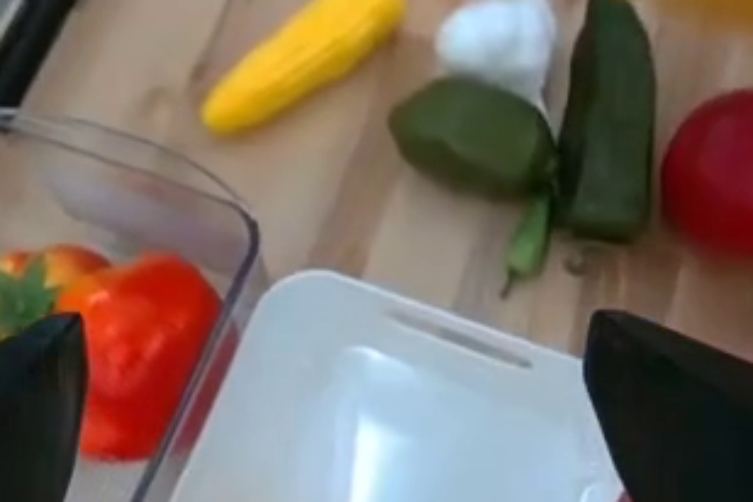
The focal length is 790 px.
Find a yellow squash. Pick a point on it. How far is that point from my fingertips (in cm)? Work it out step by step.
Where the fingertips would meet: at (337, 354), depth ≈ 11.0 cm
Yellow squash: at (339, 28), depth ≈ 39.2 cm
Forward = object depth − fingertip depth = 39.2 − 11.0 = 28.2 cm
Right of the fingertips ≈ 2.8 cm
Down from the fingertips ≈ -11.2 cm
Distance = √(forward² + right² + down²) = √(28.2² + 2.8² + (-11.2)²) = 30.5 cm
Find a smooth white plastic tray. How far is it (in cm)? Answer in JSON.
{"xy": [398, 439], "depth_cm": 33.7}
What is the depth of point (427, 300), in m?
0.362
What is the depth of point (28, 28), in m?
0.469
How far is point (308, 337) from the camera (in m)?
0.332
